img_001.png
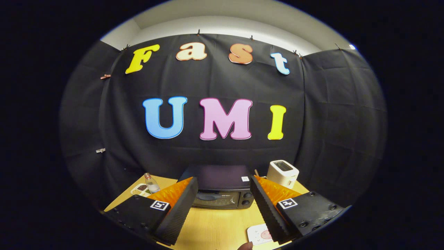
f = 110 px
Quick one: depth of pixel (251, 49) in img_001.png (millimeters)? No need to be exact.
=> about 751 millimetres
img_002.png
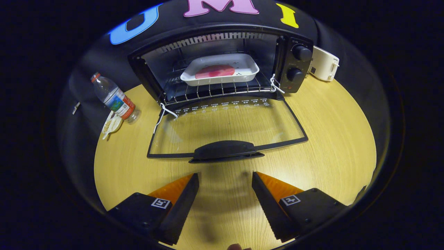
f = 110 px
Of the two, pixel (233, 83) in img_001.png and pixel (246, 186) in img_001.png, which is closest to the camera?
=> pixel (246, 186) in img_001.png
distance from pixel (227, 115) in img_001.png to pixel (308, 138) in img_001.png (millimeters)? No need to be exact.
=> about 800 millimetres
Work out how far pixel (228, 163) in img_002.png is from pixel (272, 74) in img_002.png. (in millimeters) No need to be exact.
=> about 211 millimetres
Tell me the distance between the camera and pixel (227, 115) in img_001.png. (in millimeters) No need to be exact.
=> about 750 millimetres
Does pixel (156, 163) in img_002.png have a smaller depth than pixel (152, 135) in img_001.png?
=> yes
